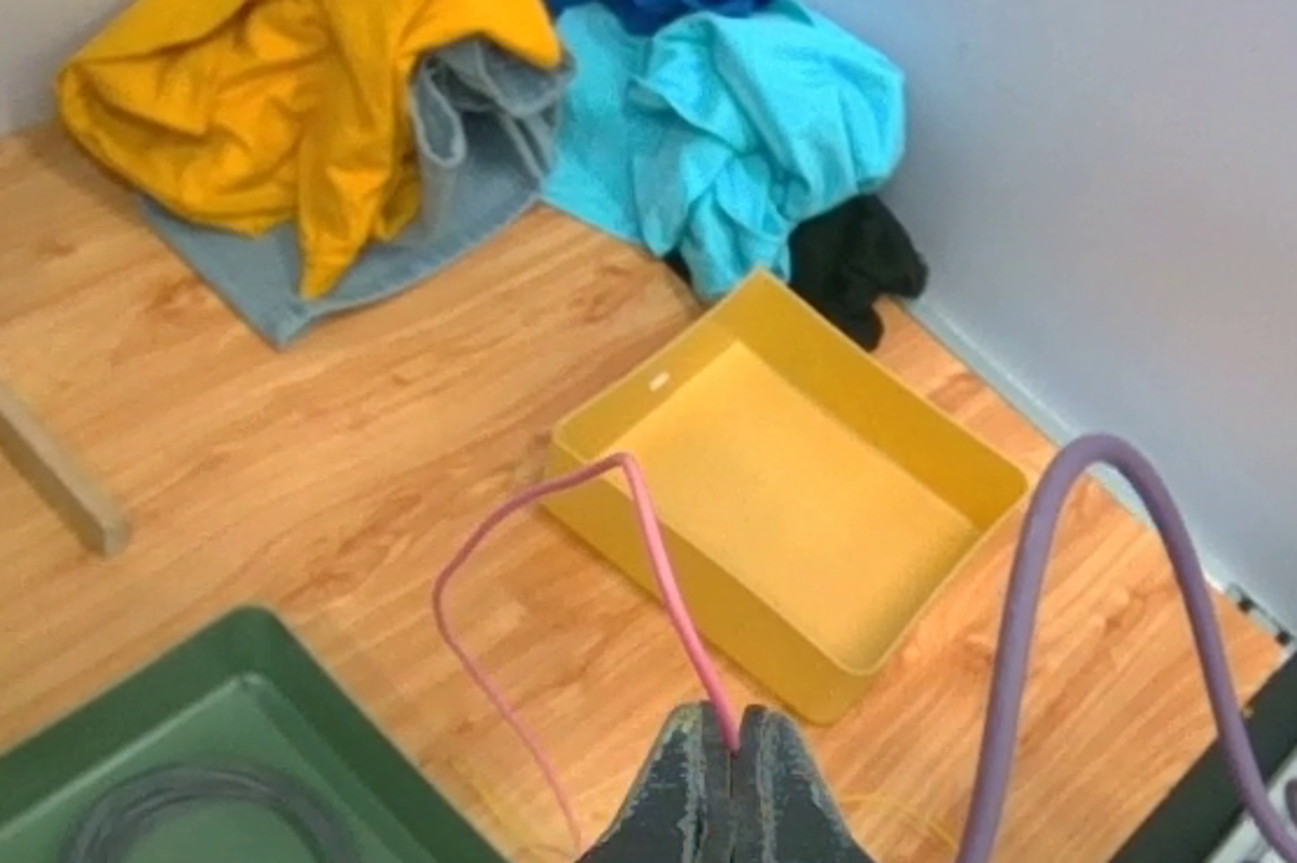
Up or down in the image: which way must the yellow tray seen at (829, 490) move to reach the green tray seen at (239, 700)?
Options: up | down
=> down
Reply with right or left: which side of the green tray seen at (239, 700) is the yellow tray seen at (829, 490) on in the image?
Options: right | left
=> right
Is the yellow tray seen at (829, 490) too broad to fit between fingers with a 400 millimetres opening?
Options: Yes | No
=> No
